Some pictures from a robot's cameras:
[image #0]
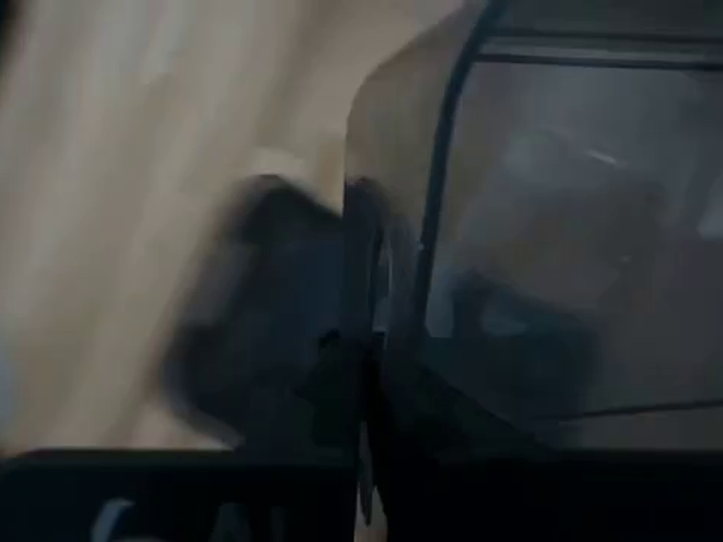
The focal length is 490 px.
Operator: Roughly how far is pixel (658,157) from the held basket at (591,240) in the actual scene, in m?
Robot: About 0.046m
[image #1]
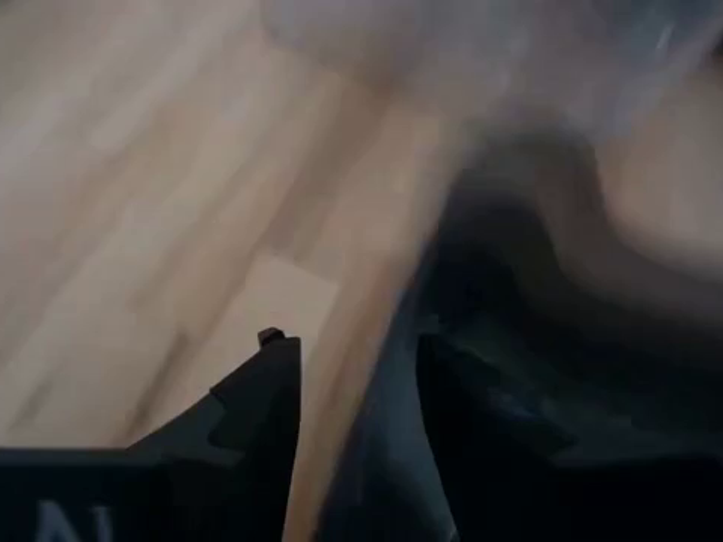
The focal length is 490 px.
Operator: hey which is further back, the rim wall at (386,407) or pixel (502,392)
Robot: The rim wall at (386,407)
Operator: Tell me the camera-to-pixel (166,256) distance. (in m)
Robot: About 0.216m
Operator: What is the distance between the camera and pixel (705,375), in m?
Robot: About 0.224m
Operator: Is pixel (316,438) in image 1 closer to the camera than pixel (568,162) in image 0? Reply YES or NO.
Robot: YES
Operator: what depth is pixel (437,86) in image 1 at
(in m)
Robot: About 0.296m
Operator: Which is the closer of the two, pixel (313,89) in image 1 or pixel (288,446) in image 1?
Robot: Pixel (288,446) in image 1
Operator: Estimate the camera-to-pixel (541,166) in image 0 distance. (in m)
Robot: About 0.223m
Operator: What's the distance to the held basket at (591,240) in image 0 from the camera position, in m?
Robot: About 0.235m
